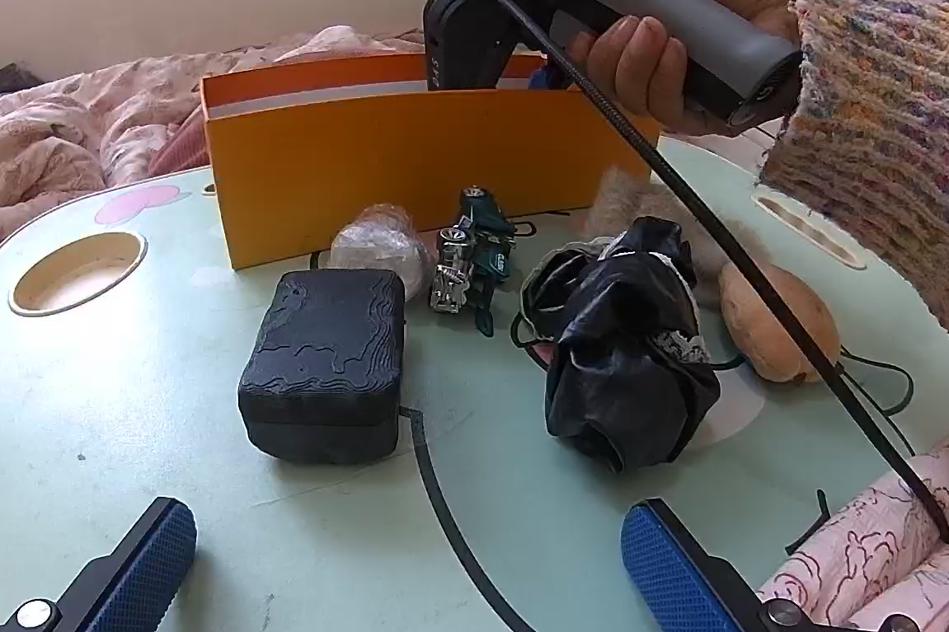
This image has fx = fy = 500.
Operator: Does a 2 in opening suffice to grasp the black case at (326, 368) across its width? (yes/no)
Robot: Yes
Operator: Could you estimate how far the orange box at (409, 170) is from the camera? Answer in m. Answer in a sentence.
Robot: The z-distance from the camera to the orange box at (409, 170) is 0.21 m.
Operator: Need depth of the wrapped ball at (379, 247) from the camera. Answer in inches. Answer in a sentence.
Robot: The wrapped ball at (379, 247) appears at a camera distance of 7 in.
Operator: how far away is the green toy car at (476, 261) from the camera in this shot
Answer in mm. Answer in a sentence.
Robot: The distance between the lens and the green toy car at (476, 261) is 167 mm.
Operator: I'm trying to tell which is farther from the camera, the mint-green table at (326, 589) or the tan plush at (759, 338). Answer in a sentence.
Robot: Of the pair the mint-green table at (326, 589) and the tan plush at (759, 338), the one farther out is the tan plush.
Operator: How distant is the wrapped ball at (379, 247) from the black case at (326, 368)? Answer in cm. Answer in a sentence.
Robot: The estimated distance from the wrapped ball at (379, 247) to the black case at (326, 368) is 7 cm.
